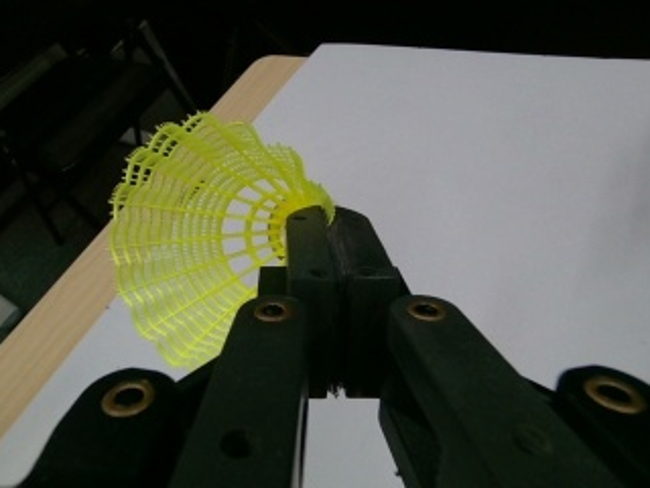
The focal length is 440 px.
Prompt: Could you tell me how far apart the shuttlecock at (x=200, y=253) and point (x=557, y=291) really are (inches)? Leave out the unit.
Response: 9.6

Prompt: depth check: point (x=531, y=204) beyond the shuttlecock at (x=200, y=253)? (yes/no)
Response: Yes.

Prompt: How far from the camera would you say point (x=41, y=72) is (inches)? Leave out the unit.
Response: 46.7

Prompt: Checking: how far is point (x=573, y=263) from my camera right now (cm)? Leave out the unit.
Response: 30.8

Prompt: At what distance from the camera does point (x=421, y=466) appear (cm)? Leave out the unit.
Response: 6.9

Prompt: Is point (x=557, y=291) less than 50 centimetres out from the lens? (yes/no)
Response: Yes.

